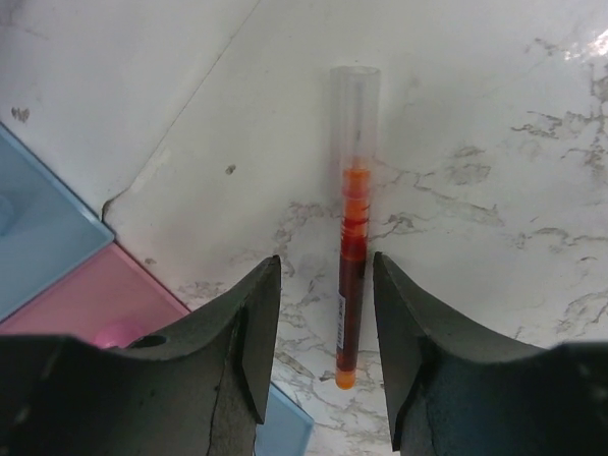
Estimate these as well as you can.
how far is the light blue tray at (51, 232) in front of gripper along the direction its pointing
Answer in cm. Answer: 2.3 centimeters
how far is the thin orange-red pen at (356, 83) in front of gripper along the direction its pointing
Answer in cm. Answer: 2.6 centimeters
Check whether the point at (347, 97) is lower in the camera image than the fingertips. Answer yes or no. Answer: No
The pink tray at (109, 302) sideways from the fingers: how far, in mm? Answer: Left 99 millimeters
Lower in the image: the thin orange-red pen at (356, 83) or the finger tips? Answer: The finger tips
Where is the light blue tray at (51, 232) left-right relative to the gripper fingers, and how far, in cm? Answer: Left 12.1 centimeters
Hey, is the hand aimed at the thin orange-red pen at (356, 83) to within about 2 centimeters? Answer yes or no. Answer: No
